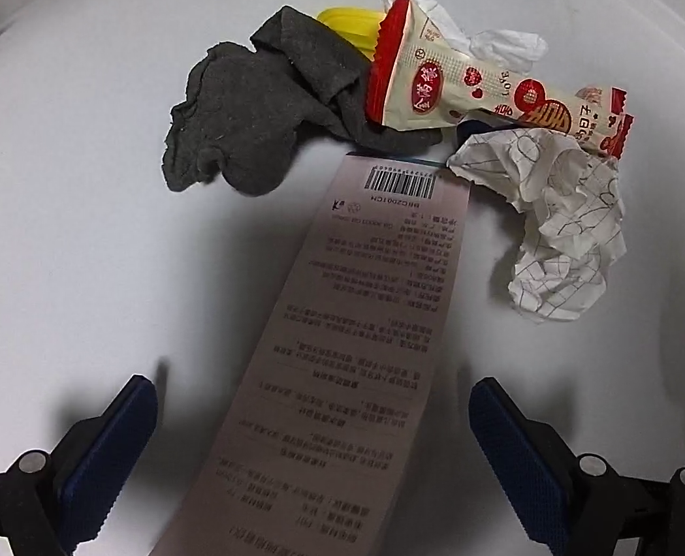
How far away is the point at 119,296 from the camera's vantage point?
0.128 meters

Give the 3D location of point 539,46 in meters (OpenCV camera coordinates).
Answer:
(0.104, -0.118, 0.163)

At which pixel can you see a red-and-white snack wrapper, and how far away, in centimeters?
[452,87], 11.1 centimeters

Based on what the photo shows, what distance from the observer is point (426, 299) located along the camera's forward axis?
0.126 m

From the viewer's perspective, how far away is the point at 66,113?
0.163 meters

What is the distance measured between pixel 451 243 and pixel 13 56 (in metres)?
0.324

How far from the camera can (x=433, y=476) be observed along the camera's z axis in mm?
116

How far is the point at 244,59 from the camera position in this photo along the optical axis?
138 mm

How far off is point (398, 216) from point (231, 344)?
74 millimetres

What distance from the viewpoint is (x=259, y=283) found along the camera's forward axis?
13.7 centimetres

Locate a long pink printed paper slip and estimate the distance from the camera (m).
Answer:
(315, 387), 0.116 m

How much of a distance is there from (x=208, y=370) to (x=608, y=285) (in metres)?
0.172

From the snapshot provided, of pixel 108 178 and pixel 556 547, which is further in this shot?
pixel 108 178

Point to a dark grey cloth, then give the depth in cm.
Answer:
(250, 113), 13.2 cm

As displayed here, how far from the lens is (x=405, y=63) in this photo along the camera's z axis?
0.377ft

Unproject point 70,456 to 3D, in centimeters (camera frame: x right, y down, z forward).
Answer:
(-5.8, 3.9, 6.5)

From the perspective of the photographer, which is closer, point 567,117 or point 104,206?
point 567,117

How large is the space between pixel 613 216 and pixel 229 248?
14.1 centimetres

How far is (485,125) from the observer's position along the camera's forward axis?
0.410ft

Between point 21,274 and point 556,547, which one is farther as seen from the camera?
point 21,274
